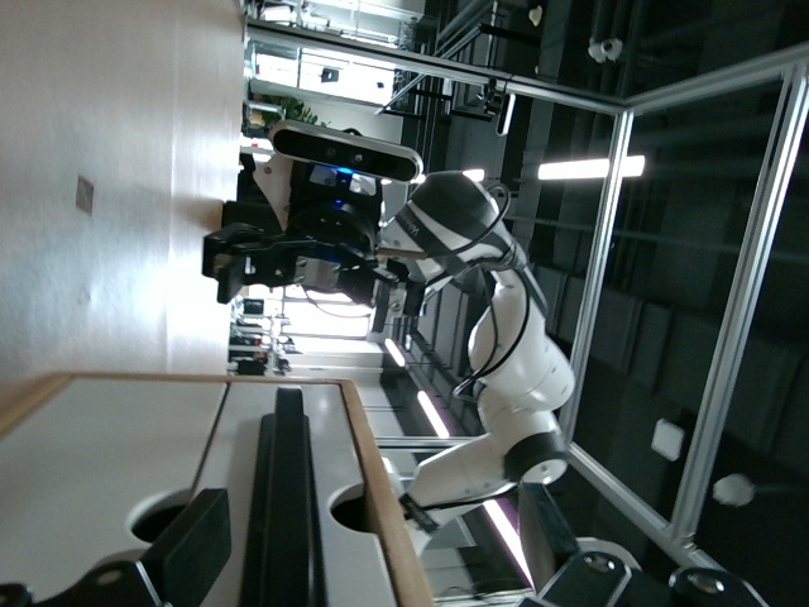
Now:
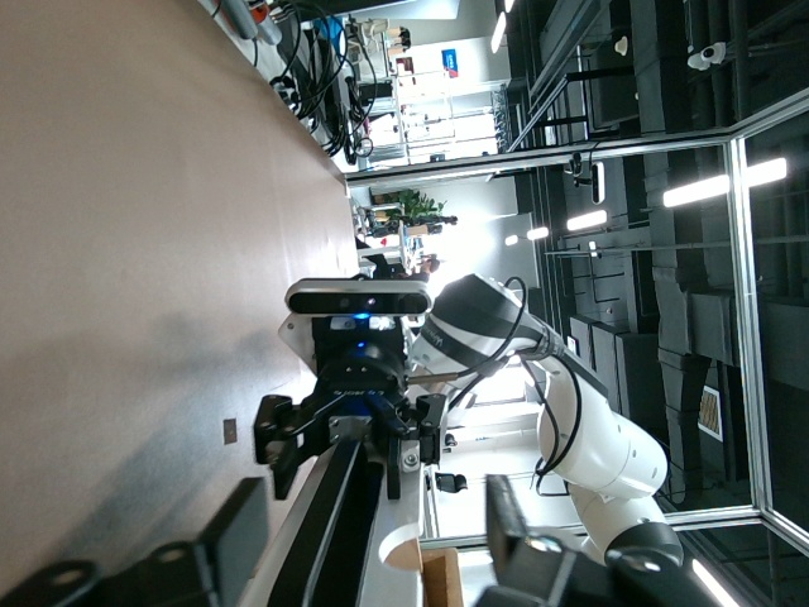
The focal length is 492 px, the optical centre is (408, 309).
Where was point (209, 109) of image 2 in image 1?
out of view
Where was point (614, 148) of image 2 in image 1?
[528, 86]
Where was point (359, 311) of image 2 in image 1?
moved
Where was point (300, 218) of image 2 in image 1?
[198, 17]
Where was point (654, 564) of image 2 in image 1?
on the gripper
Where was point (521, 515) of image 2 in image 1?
on the gripper
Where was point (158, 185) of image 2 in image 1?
out of view
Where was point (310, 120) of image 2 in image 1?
out of view
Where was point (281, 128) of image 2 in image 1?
out of view
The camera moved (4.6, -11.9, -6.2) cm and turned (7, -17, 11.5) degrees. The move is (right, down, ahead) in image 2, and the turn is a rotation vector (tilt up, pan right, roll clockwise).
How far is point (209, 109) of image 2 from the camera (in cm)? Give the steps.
In image 1: out of view, so can't triangulate
Depth by eye ≈ 52.7 cm
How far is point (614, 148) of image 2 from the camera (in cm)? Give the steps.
In image 1: (528, 86)
Lens distortion: small
Without the rotation = (528, 86) rotated by (-7, 17, -11.5) degrees = (641, 100)
Disparity in y = 100 - 148 = -48 px
Pixels from centre = 100 - 309 = -209 px
Depth = (focal length × move down - pixels from centre × move ahead) / disparity = (492 × (-11.9) - (-209) × (-6.2)) / (-48) = (-5854.8 - 1295.8) / (-48) = -7150.6 / (-48) = 149.0 cm
